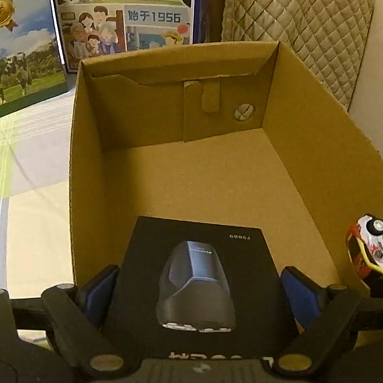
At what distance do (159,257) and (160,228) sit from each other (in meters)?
0.024

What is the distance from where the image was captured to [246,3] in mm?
483

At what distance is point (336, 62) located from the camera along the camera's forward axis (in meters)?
0.638

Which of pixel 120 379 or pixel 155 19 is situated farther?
pixel 155 19

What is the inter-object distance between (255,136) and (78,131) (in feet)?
0.775

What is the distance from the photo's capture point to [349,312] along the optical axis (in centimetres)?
7.8

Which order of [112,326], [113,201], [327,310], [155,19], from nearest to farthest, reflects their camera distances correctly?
[327,310] → [112,326] → [113,201] → [155,19]

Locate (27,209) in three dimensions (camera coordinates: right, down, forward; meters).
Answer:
(-0.181, 0.020, 0.321)

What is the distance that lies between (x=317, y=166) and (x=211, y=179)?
0.384ft

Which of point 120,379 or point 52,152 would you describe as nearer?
point 120,379

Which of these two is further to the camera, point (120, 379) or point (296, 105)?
point (296, 105)

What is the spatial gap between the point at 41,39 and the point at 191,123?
242mm

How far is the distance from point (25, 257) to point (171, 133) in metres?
0.214

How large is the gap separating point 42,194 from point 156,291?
0.266 m

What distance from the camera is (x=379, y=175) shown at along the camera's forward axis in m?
0.206

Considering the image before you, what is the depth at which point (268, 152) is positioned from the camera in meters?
0.379

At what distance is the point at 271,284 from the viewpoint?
5.18 inches

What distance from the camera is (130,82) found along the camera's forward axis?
305mm

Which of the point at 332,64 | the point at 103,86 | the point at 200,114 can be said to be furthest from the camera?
the point at 332,64

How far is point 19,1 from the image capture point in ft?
1.015

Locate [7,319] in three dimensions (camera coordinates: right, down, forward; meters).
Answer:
(-0.050, 0.034, 0.071)

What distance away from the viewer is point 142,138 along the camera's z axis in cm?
36.9

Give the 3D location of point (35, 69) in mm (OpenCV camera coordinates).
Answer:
(-224, -174, 395)
